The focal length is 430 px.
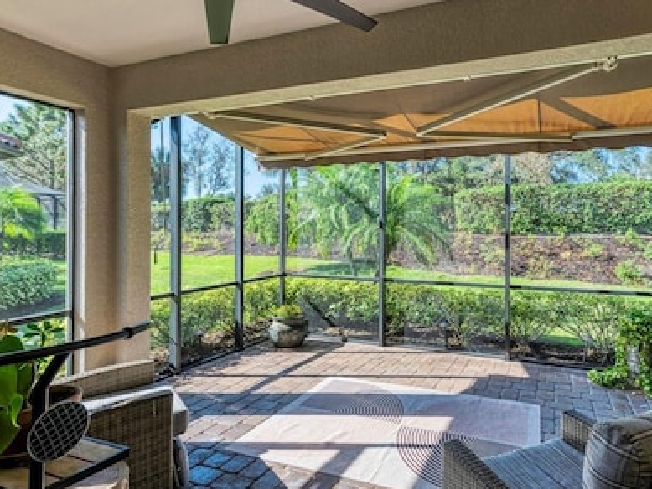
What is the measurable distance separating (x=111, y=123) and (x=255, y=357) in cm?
329

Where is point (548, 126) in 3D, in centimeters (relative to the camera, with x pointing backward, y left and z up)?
(-363, -210, 111)

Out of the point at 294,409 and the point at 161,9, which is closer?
the point at 161,9

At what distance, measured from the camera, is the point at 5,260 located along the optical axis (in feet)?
12.2

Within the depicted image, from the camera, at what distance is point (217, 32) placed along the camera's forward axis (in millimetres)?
2371

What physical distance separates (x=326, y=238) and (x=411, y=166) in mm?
1799

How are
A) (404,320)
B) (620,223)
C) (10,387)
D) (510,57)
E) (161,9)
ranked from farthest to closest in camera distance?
(404,320), (620,223), (161,9), (510,57), (10,387)

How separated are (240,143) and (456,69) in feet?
10.0

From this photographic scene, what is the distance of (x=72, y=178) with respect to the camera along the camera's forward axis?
157 inches

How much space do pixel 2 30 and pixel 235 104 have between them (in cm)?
156

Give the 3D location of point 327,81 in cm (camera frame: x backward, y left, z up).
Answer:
(-283, -3, 109)

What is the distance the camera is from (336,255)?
6.93 m

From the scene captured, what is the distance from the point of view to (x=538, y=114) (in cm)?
343

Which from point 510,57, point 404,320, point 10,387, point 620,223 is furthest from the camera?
point 404,320

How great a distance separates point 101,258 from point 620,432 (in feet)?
13.0

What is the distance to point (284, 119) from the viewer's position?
3952mm

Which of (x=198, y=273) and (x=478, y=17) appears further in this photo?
(x=198, y=273)

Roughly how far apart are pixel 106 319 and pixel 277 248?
3.33 m

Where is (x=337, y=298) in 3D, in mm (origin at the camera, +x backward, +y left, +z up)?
(-6876, -256, -845)

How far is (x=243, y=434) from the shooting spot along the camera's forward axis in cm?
372

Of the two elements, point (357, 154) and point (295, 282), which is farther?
point (295, 282)

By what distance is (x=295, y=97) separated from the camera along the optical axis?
3.26 meters

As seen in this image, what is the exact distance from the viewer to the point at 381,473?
9.84 ft
